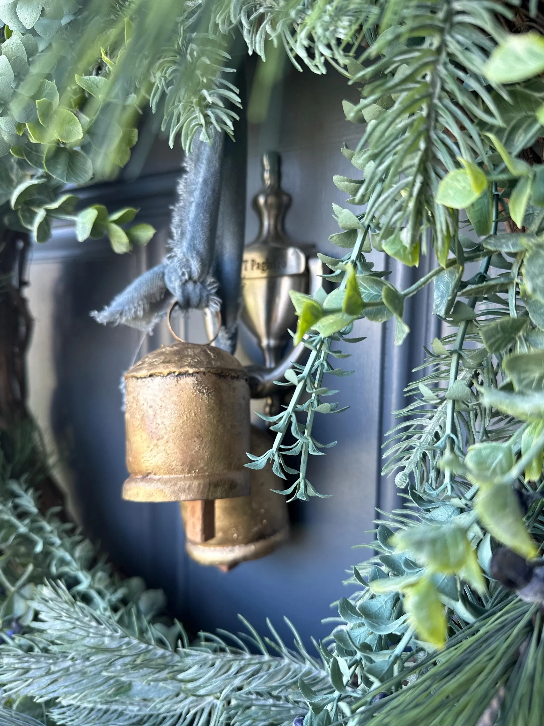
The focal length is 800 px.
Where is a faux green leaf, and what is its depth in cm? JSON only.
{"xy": [426, 612], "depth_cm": 28.8}
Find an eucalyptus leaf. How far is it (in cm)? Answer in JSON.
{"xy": [505, 519], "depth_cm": 27.9}
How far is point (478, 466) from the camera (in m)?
0.308
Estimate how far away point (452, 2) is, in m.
0.303
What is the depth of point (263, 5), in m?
0.397
